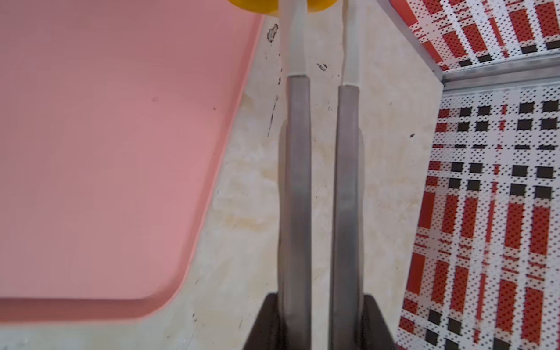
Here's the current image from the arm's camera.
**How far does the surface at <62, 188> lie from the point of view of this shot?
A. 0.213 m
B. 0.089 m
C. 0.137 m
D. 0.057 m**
A

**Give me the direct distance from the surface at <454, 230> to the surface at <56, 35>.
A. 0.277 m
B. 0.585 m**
B

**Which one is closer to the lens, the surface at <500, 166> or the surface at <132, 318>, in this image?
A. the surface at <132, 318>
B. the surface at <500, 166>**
A

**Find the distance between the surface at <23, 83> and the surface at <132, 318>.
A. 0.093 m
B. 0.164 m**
B

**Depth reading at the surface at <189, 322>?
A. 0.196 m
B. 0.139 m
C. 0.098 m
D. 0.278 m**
D

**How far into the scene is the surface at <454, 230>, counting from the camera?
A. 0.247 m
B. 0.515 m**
B

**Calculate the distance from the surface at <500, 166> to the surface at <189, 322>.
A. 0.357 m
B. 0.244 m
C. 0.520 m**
C

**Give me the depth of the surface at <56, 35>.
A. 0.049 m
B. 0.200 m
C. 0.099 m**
B

